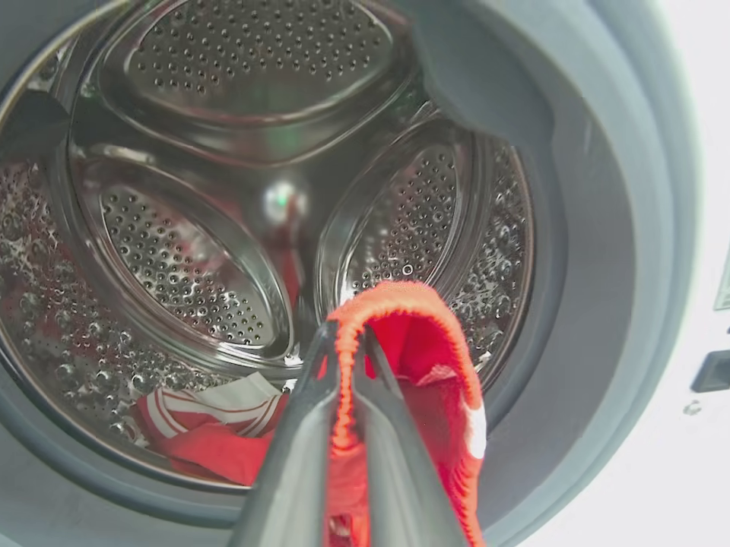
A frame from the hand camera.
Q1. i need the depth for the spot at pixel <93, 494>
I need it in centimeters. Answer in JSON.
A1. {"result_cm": 16.1}

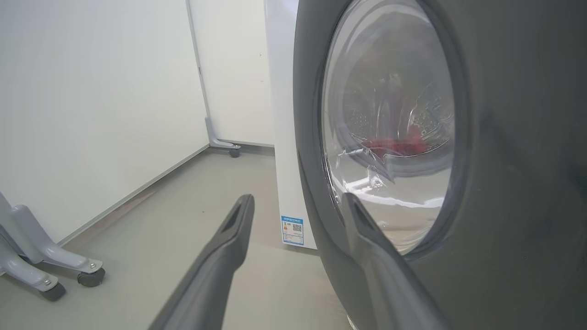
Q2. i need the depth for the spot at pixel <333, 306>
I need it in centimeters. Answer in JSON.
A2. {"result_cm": 53.3}

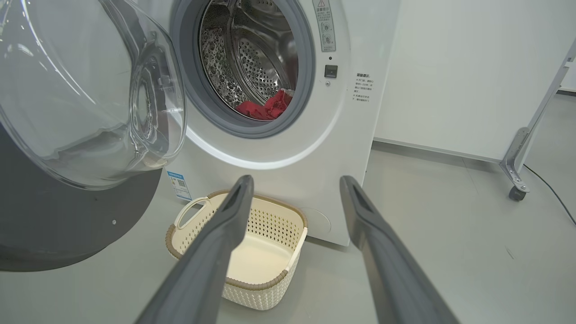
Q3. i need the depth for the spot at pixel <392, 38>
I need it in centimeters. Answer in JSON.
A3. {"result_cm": 32.6}

